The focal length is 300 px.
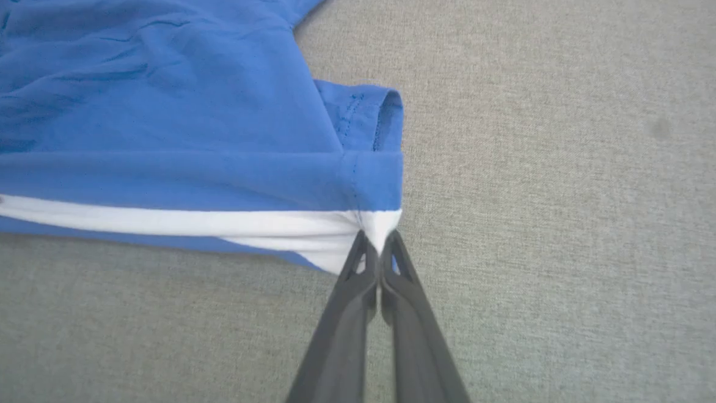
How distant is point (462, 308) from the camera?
0.140 metres

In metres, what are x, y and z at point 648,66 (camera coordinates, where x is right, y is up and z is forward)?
(0.184, 0.085, 0.180)

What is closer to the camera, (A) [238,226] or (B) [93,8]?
(A) [238,226]

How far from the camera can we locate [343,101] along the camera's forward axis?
16.1cm

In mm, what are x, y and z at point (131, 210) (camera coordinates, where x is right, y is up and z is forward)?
(-107, -4, 143)

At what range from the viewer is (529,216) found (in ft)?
0.492

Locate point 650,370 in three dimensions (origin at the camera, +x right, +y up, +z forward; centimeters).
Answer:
(12.9, -7.4, 12.3)

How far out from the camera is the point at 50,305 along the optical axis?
16.0 cm

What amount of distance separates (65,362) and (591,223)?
0.278 meters

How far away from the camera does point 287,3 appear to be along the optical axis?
197 millimetres

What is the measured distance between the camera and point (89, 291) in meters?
0.160

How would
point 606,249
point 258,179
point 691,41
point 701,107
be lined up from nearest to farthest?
point 258,179 < point 606,249 < point 701,107 < point 691,41

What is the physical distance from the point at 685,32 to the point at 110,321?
40.0 cm

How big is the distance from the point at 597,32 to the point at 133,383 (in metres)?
0.341

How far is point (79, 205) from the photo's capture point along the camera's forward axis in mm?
148

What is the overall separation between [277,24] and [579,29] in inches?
7.80

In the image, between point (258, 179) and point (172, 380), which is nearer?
point (258, 179)

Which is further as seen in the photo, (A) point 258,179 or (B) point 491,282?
(B) point 491,282

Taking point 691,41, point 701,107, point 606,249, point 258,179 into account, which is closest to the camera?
point 258,179

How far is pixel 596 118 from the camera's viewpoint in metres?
0.167

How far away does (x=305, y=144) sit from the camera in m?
0.148

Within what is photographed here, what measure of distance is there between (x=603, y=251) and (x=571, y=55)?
0.415 ft

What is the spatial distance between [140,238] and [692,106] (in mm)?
322
